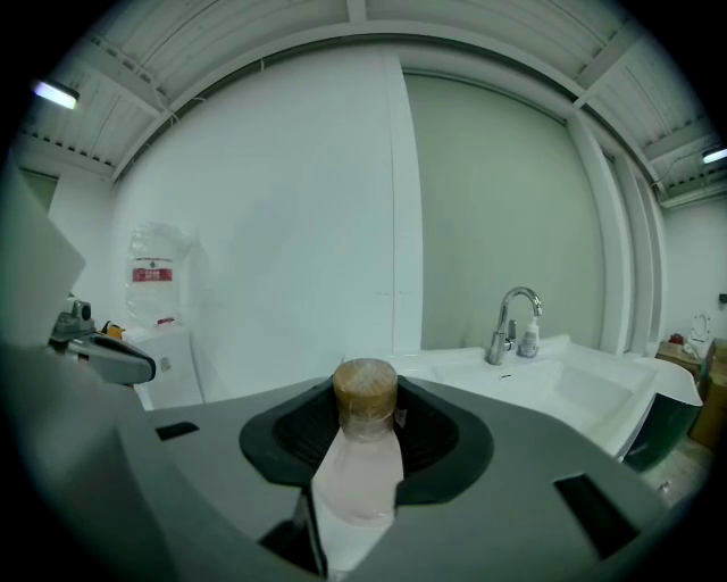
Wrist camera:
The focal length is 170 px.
Is point (506, 273) or is point (345, 177) the farther one from the camera?
=> Point (506, 273)
From this vantage point, how far off is point (433, 150)?
=> Approx. 66.2 cm
Is point (392, 179) out past 30 cm from the camera? Return a boolean.
=> True
Depth reading at point (493, 150)?
=> Approx. 64.1 cm
Work out how far point (242, 296) is from the camera's viewpoint.
=> Approx. 58.8 cm
